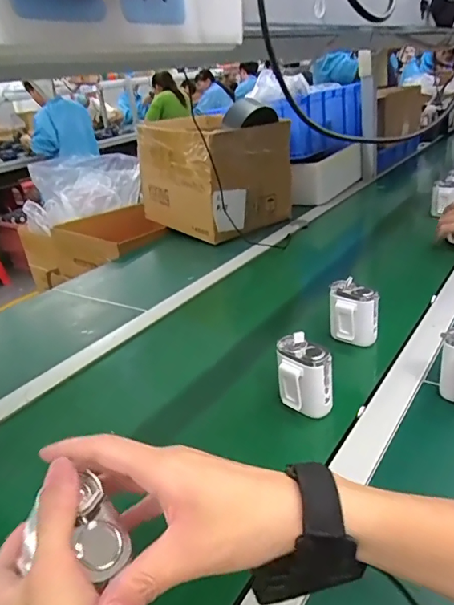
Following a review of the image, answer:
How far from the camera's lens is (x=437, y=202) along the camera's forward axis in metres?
1.171

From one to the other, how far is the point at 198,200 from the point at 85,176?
623mm

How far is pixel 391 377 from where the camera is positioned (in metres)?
0.599

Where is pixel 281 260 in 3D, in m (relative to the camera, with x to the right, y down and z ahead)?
(0.139, -0.108, 1.209)

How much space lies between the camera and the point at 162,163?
123.0 centimetres

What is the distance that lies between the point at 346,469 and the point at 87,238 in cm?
94.8

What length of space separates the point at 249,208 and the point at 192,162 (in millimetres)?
189

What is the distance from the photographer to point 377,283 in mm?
1179

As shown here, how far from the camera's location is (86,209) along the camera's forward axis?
162.1 centimetres

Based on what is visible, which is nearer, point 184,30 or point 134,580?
point 184,30

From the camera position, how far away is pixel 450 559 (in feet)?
0.881

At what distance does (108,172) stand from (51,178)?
0.652 feet

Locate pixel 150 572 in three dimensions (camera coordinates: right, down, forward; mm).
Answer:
(-40, 140, 244)

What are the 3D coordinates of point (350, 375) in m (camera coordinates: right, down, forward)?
(0.187, 0.109, 0.708)

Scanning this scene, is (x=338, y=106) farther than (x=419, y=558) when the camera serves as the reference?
Yes

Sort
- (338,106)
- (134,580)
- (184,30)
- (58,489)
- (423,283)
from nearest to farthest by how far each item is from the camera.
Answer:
1. (184,30)
2. (134,580)
3. (58,489)
4. (423,283)
5. (338,106)

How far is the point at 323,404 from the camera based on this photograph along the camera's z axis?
54.7 centimetres

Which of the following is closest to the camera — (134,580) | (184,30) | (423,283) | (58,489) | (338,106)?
(184,30)

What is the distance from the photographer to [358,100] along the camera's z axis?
156.3 cm

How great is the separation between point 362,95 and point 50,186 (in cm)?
106.7

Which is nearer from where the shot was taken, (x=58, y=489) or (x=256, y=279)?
(x=58, y=489)

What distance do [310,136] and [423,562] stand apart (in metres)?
1.295

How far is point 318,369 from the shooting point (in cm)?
52.7
